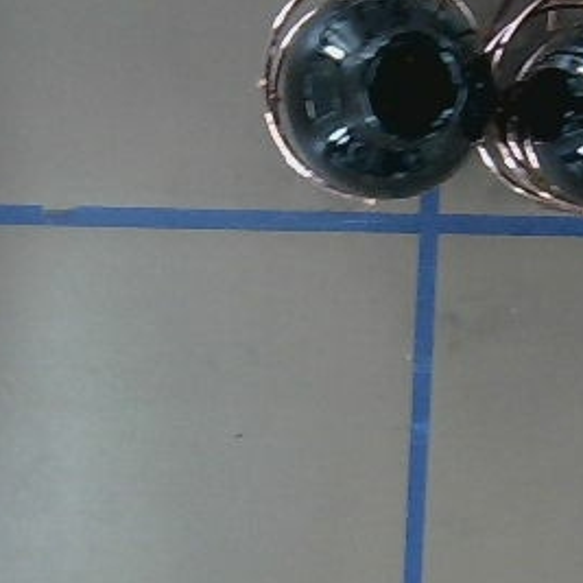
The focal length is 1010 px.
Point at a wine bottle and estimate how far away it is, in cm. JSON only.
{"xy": [387, 75], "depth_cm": 24.1}
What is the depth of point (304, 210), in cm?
49.5
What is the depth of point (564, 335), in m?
0.508
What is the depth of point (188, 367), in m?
0.505
